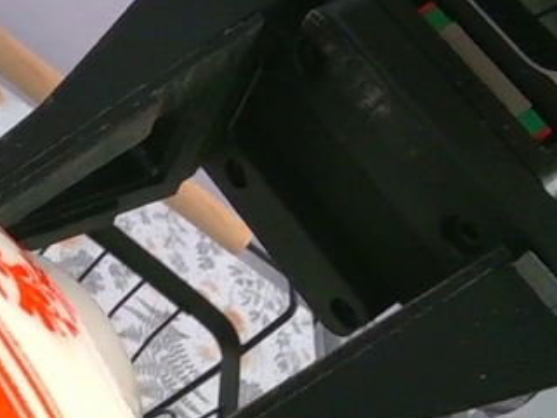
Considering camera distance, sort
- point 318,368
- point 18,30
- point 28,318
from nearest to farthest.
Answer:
point 28,318
point 318,368
point 18,30

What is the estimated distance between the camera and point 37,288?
8.0 cm

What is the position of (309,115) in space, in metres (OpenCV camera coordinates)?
(0.005, -0.018, 0.151)

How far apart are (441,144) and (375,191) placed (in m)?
0.027

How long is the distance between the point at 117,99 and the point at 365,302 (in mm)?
69

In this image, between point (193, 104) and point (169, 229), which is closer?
point (193, 104)

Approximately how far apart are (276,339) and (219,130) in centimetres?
62.6

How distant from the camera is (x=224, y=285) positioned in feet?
2.527

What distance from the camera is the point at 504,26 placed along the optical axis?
0.136 meters

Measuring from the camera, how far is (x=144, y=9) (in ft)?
0.415

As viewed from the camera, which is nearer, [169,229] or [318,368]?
[318,368]

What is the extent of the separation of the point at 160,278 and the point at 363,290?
26.5 centimetres

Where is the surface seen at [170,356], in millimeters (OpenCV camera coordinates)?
(-90, 123, 621)

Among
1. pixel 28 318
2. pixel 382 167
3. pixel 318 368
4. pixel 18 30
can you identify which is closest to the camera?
pixel 28 318

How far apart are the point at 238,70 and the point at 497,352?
0.066 metres

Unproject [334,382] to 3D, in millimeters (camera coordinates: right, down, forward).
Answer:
(8, 26, 115)

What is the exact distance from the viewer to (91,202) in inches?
5.81

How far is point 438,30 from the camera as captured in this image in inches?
5.33

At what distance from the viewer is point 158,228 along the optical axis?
2.466 ft

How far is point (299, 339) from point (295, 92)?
2.216 feet

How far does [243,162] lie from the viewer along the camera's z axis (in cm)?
16.6

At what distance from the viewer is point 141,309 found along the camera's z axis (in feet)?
2.054
